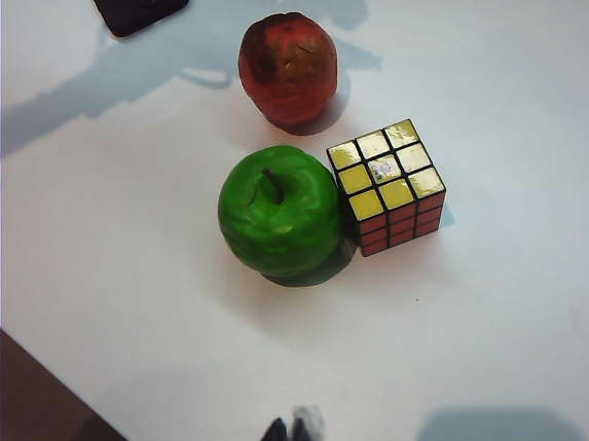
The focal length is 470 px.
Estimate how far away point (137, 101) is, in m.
0.401
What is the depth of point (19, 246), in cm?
36.0
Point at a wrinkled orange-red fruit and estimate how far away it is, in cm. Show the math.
Pixel: (289, 61)
Opposite edges: (238, 68), (336, 68)
Apparent size = 336 - 238 = 98 px
Real size ≈ 7.0 cm
Depth = focal length · real size / apparent size = 470 · 7.0 / 98 = 33.6 cm
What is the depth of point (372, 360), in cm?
30.0
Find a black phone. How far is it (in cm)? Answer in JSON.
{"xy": [124, 15], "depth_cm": 42.7}
